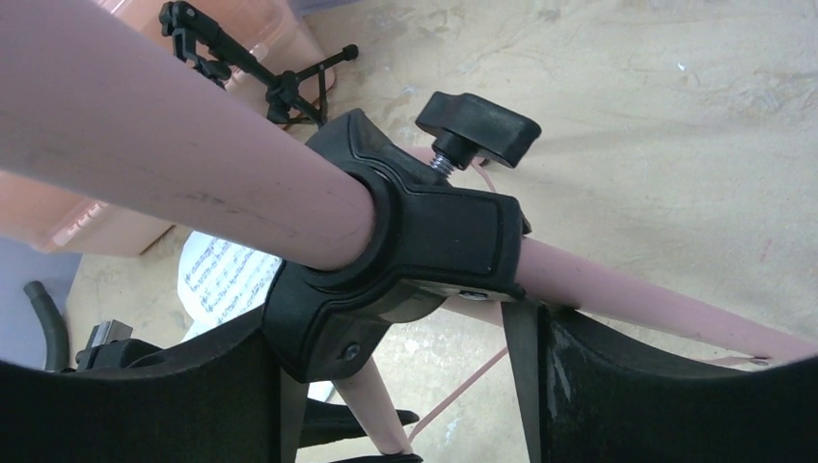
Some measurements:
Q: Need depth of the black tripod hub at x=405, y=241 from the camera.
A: The camera's distance to the black tripod hub at x=405, y=241 comes out to 3.7 in.
